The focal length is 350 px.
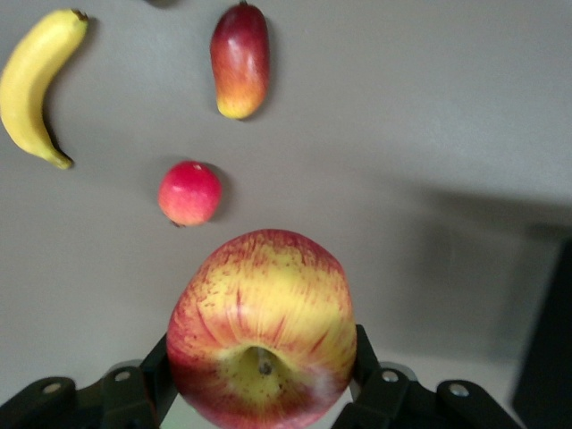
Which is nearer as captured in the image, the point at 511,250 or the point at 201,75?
the point at 201,75

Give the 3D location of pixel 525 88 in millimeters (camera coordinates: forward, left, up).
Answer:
(427, -295, 162)

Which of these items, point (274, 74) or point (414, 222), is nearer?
point (274, 74)

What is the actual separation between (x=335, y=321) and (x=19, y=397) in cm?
9.7

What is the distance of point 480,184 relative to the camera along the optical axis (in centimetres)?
46.5

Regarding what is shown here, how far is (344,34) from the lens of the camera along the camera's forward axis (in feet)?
1.352

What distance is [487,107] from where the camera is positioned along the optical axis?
435 mm

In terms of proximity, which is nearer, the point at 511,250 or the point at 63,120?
the point at 63,120

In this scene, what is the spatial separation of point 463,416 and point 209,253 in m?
0.442

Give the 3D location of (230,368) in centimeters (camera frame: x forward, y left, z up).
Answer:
(12.2, 2.1, -5.3)

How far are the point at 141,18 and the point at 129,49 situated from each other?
0.040 m

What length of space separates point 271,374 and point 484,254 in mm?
469

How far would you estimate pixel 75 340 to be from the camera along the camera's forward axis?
555 mm

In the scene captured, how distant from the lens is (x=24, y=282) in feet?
1.720

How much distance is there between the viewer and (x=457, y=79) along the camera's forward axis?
1.395 feet

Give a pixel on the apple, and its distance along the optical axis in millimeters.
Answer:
[262, 326], 112 millimeters

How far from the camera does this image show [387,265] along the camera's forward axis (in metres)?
0.504

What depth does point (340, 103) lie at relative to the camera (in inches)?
17.19
